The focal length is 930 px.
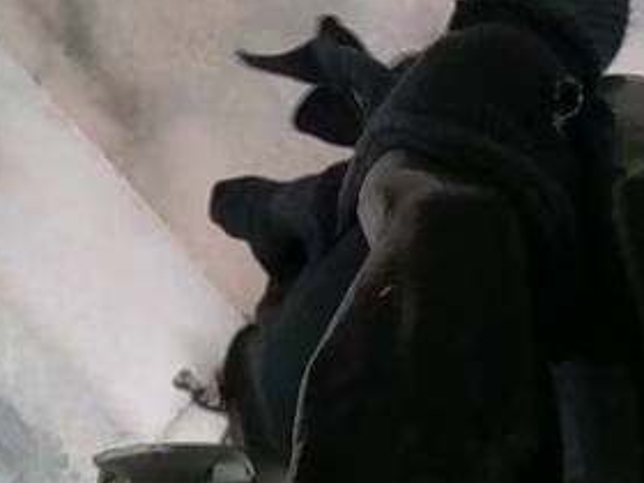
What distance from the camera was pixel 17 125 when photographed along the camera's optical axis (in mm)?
689

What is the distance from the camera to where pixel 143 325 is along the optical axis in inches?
27.13

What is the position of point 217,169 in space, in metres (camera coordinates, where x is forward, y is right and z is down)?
(0.686, -0.075, -0.054)

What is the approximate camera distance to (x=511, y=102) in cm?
8.4

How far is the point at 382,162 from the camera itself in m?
0.085

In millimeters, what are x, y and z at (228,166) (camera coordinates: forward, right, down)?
(686, -67, -55)

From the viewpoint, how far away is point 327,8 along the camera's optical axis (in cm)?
68.3

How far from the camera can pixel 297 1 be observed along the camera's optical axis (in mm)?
684

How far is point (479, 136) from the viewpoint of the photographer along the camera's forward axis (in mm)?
78

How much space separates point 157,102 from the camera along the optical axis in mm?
687

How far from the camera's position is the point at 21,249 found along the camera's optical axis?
2.262 feet

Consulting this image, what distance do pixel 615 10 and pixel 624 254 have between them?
0.153 feet

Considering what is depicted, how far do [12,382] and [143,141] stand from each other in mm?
195

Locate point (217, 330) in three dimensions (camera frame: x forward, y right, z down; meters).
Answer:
(0.688, -0.074, 0.063)

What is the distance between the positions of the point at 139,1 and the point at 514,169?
651mm
